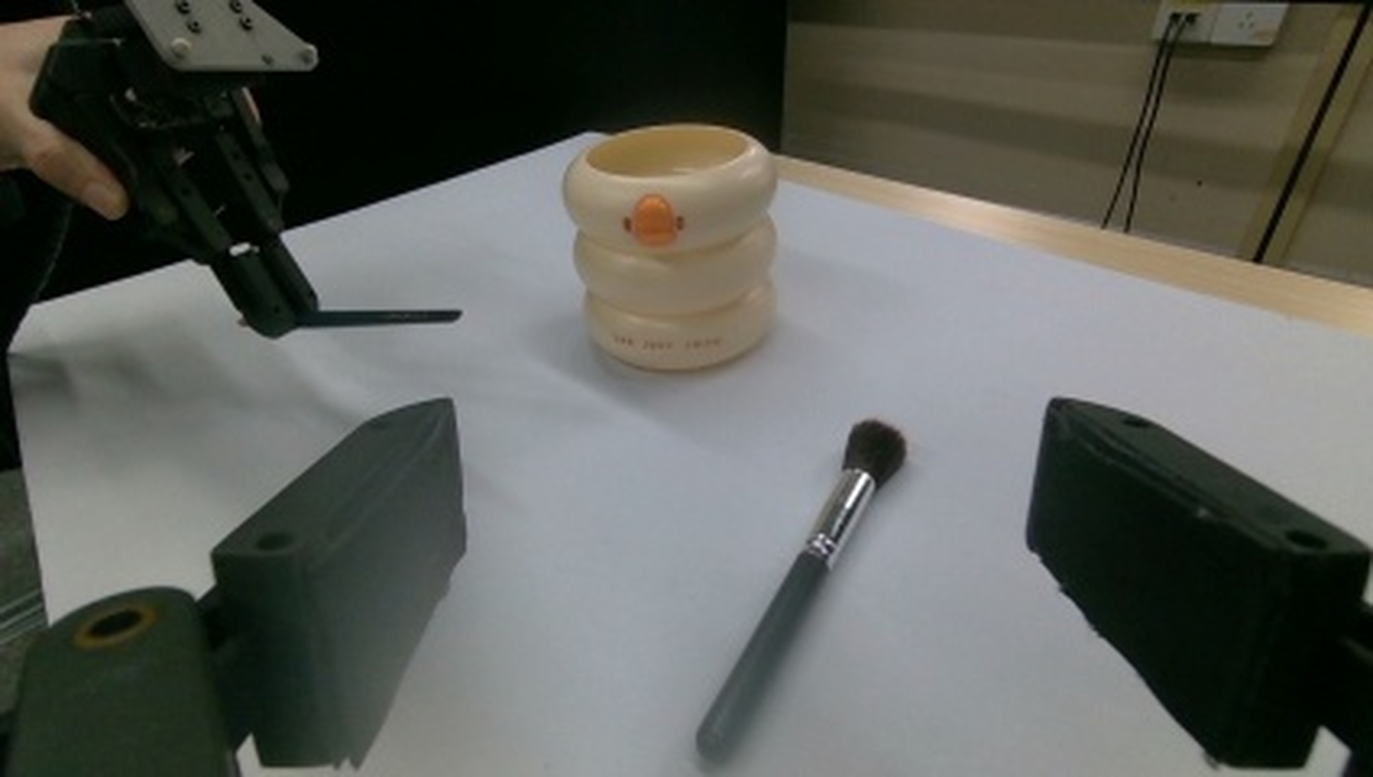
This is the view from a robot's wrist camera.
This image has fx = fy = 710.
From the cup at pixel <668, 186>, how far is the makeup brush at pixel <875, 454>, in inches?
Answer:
That's roughly 5.5 inches.
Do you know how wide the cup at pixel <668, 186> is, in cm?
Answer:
The cup at pixel <668, 186>: about 9.7 centimetres.
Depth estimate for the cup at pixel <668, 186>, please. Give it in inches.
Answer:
The camera is 11.7 inches from the cup at pixel <668, 186>.
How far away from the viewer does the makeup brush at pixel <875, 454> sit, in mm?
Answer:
It's about 276 millimetres away.
